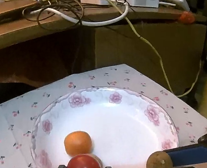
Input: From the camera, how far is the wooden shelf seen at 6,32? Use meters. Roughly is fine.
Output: Roughly 0.27 m.
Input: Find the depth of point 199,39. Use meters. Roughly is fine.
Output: Its depth is about 0.57 m.
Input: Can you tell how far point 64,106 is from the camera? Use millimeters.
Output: Roughly 268 mm from the viewpoint.
